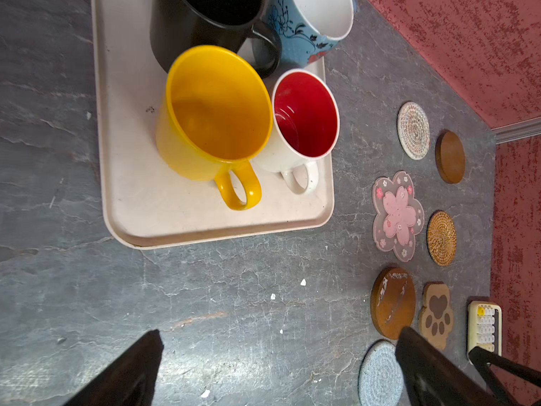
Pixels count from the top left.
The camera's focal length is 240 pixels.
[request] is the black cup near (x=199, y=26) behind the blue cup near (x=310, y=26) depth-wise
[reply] no
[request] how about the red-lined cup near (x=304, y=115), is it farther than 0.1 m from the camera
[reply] yes
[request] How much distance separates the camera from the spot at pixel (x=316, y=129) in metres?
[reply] 0.282
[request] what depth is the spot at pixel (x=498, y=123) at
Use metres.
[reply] 0.684
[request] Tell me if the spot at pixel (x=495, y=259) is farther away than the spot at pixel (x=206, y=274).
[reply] yes
